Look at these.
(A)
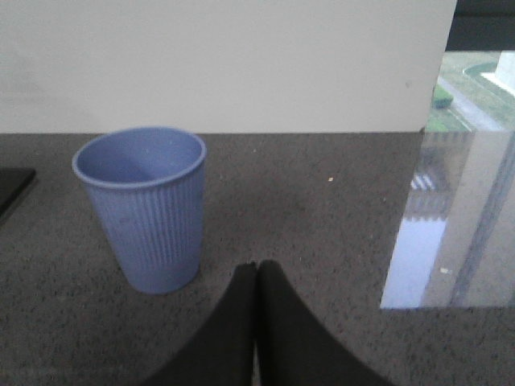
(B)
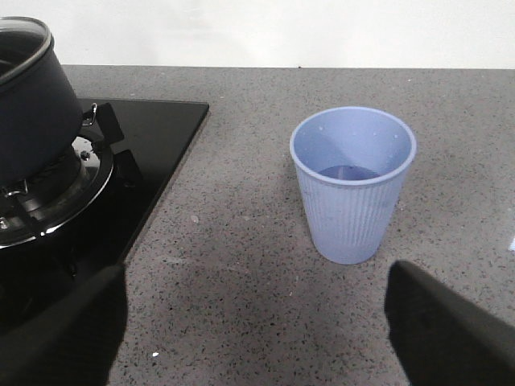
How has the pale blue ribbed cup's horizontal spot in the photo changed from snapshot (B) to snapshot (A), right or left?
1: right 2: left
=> 2
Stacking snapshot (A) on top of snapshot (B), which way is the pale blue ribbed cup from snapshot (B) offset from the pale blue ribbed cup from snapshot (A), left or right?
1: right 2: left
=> 1
